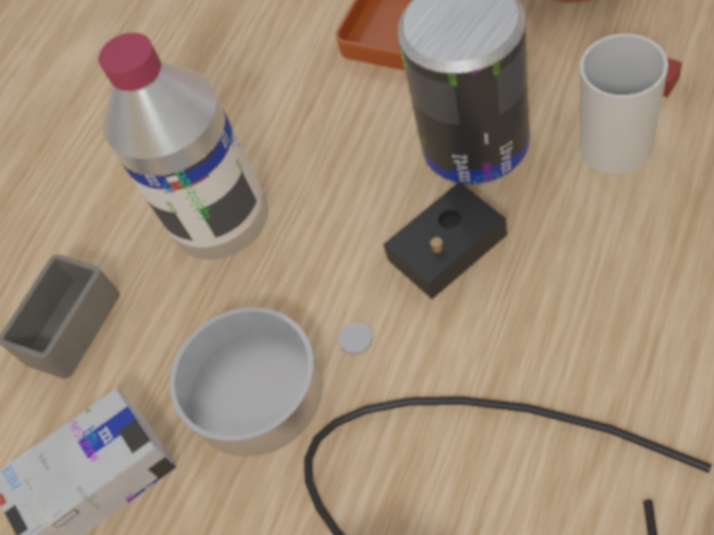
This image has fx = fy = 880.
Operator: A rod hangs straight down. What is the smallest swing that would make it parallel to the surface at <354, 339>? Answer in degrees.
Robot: 90
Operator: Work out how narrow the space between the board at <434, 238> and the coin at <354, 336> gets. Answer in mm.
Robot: 41
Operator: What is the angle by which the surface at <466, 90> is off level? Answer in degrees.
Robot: 90
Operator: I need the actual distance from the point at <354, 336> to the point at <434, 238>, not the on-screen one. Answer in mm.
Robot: 78
